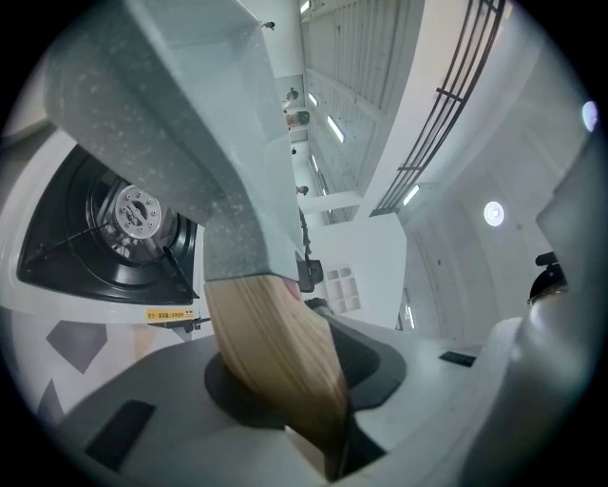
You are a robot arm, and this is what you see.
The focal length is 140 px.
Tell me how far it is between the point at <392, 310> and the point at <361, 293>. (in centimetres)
~89.1cm
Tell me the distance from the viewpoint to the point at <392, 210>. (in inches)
Around 147.3in.
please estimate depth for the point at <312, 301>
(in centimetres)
14.5cm.
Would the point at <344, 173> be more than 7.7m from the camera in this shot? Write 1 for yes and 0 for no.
0
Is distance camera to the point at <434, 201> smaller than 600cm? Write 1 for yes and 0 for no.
1
